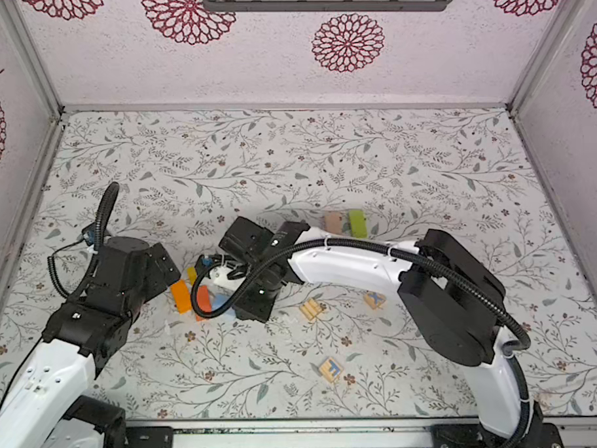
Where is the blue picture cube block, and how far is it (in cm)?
(330, 369), 82.5 cm
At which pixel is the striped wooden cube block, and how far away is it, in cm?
(309, 309), 89.3 cm
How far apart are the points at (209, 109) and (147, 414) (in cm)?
69.9
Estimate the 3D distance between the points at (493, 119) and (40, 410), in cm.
113.8
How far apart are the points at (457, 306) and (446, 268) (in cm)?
6.5
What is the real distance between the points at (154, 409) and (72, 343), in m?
0.32
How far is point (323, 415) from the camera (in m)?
0.80
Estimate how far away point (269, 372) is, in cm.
83.4
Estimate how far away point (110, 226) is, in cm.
102.5
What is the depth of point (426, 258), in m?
0.56
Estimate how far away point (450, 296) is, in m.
0.55
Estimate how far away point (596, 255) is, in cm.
101.7
